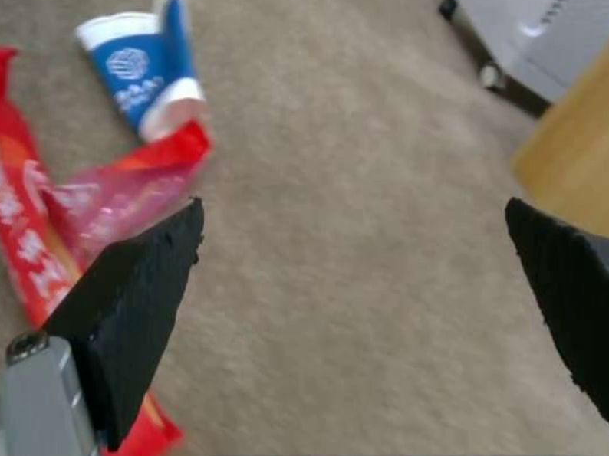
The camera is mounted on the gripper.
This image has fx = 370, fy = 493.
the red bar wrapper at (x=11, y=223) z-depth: 21.2 centimeters
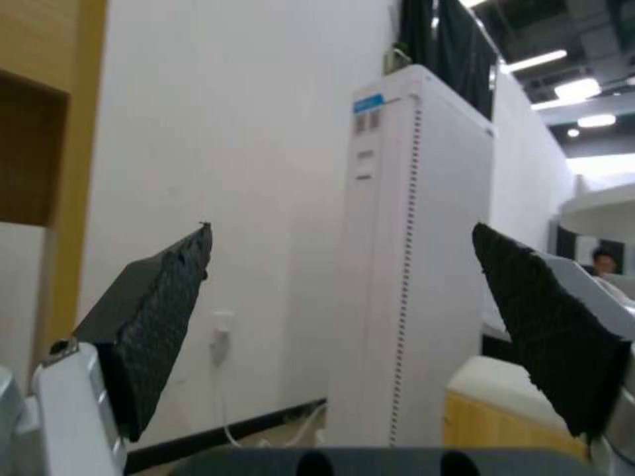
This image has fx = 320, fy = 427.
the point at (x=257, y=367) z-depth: 130.0 centimeters
